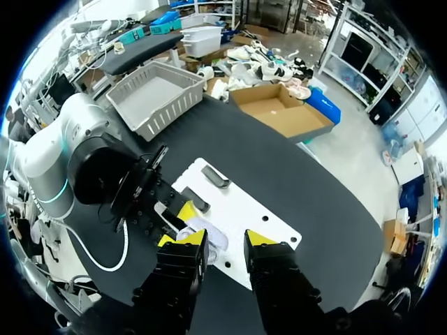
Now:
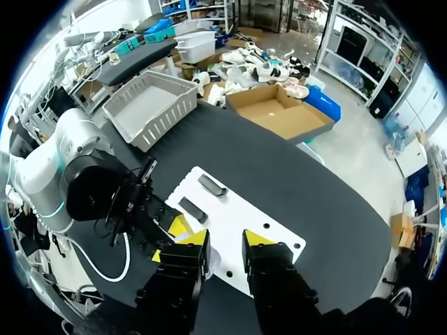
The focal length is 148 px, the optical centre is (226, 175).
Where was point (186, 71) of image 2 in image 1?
[189, 64]
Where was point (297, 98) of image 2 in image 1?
[298, 98]
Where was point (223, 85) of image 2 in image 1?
[227, 81]
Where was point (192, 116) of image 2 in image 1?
[197, 109]
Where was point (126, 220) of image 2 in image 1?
[133, 206]
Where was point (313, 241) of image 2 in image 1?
[309, 237]
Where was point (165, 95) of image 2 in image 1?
[171, 87]
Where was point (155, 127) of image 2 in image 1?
[160, 117]
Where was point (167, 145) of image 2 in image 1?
[171, 136]
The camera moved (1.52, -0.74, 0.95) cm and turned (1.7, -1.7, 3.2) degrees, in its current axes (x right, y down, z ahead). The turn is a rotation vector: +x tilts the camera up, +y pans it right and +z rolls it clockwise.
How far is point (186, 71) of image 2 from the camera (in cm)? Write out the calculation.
Match in image 1: (189, 64)
Lens distortion: too large to triangulate
Depth ≈ 128.7 cm
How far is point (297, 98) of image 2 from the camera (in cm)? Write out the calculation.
Match in image 1: (298, 98)
Lens distortion: too large to triangulate
Depth ≈ 74.1 cm
